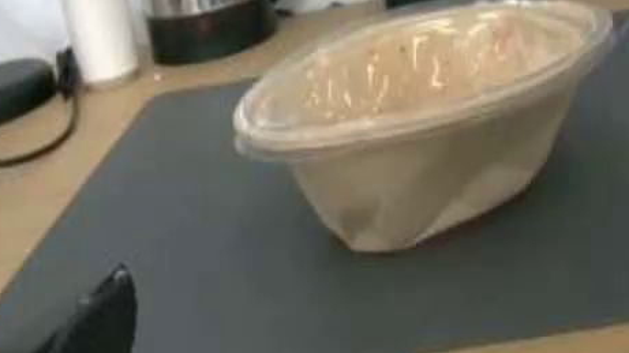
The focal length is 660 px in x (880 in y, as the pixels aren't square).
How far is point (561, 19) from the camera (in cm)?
37.7
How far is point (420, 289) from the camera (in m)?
0.31
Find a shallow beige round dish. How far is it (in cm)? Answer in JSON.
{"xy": [412, 121], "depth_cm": 27.9}
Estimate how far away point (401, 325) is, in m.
0.29
